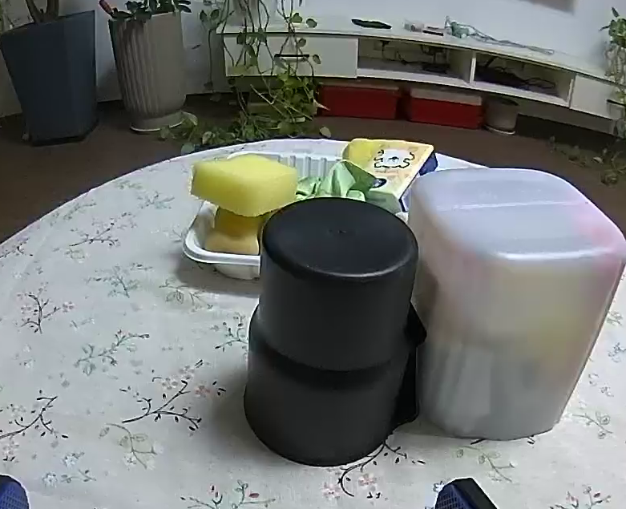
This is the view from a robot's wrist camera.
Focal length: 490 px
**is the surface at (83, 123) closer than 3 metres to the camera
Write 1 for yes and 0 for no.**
1

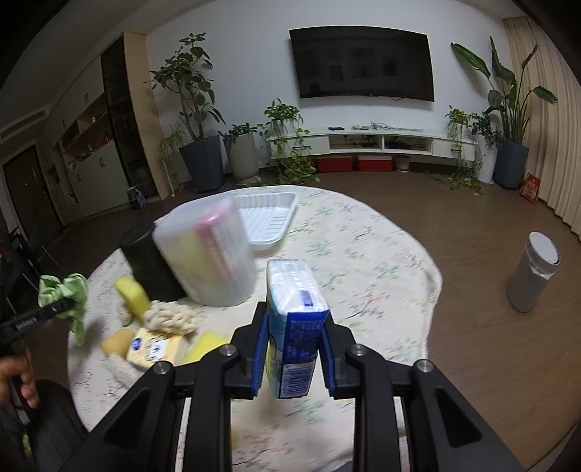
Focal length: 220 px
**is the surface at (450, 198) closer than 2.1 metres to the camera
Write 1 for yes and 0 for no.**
1

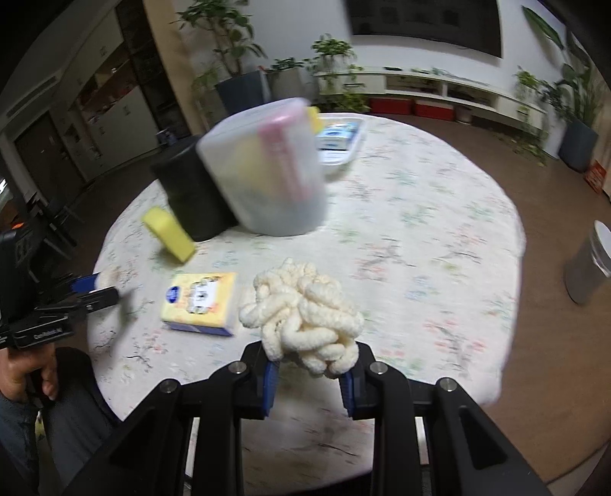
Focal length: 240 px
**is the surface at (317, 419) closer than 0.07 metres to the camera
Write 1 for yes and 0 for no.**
0

